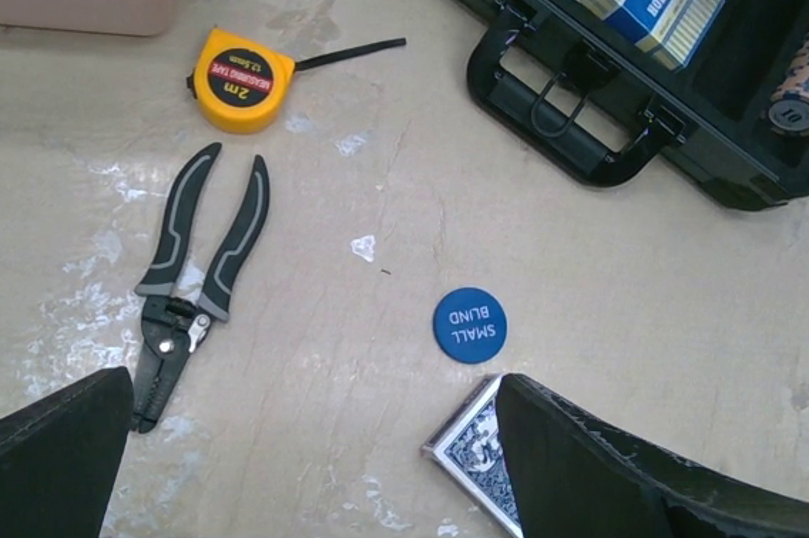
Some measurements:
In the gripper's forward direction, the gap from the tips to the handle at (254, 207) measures twenty centimetres.
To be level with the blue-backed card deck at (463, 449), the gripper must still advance nine centimetres.
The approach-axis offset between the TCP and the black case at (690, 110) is twenty-six centimetres.
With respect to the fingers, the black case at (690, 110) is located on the right.
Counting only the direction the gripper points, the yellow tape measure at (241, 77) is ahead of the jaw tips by twenty-six centimetres.
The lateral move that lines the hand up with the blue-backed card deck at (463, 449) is eight centimetres right.
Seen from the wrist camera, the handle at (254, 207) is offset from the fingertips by five centimetres left.
